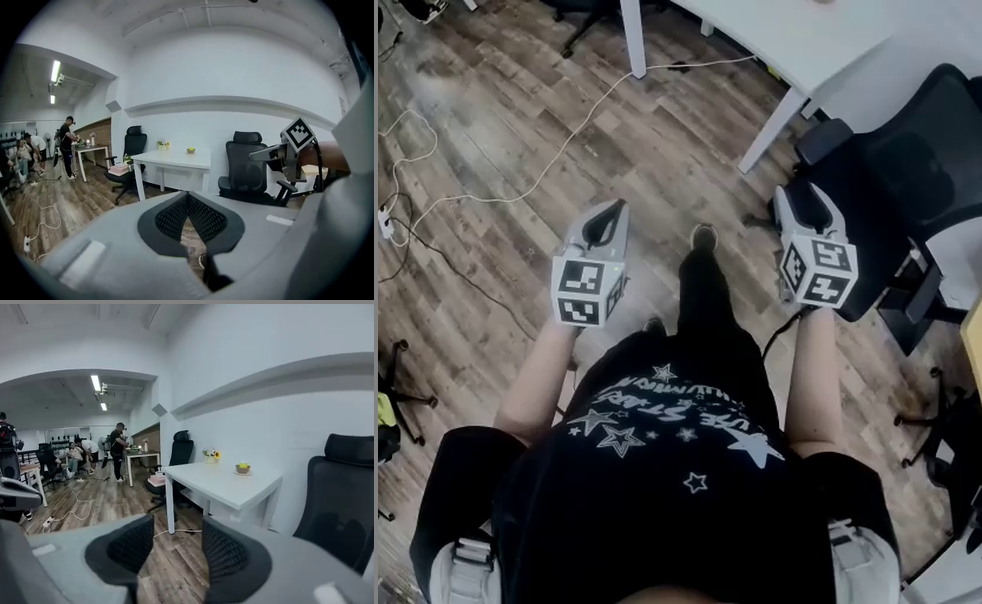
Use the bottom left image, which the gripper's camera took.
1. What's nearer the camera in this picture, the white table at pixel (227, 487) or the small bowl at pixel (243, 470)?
The white table.
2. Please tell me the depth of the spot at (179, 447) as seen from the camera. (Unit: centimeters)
169.1 cm.
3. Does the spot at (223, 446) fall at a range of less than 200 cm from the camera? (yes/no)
Yes.
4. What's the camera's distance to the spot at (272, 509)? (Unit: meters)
0.736 m.
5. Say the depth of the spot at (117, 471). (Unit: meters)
2.752 m.
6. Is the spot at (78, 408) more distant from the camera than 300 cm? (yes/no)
Yes.
